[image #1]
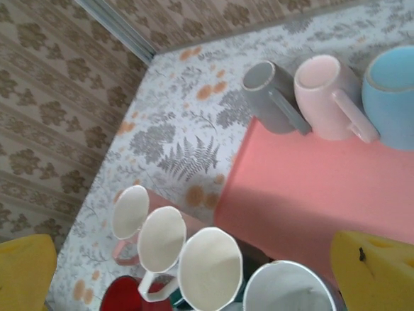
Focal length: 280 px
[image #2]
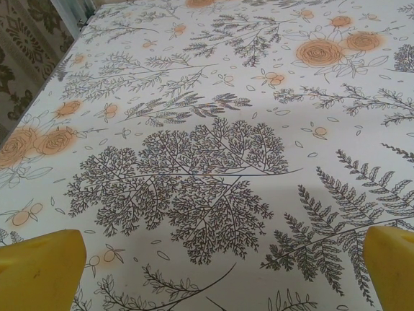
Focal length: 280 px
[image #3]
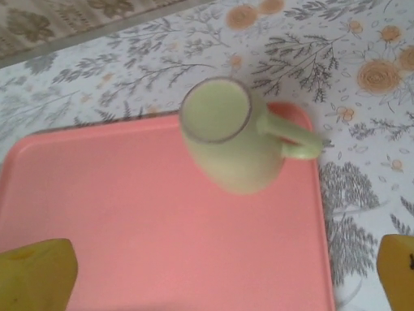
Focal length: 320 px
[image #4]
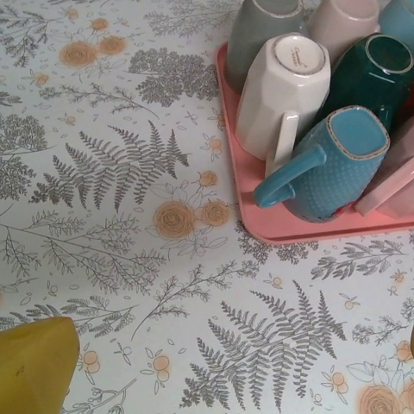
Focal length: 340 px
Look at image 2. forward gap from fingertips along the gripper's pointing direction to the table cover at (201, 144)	114 millimetres
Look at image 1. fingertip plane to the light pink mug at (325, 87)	237 millimetres
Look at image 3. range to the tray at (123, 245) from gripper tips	264 millimetres
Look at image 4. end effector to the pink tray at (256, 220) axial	231 millimetres
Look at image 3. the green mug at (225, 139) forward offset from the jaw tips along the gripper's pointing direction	129 millimetres
